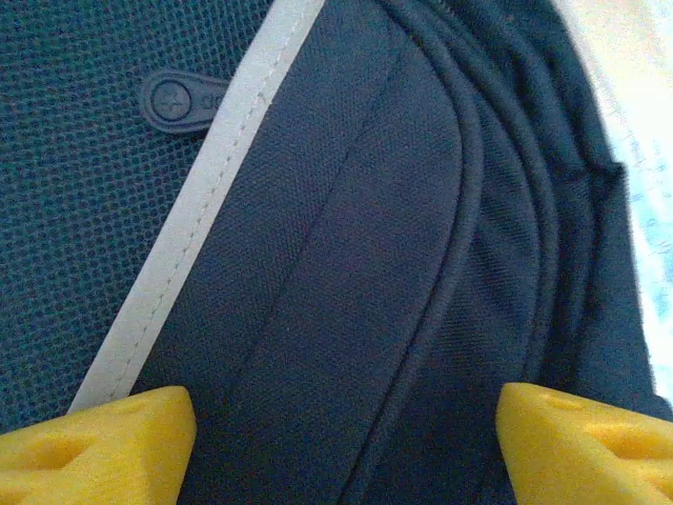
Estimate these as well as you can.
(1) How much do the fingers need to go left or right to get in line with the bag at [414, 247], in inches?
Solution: Right 0.7 inches
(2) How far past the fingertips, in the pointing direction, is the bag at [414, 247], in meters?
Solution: About 0.027 meters
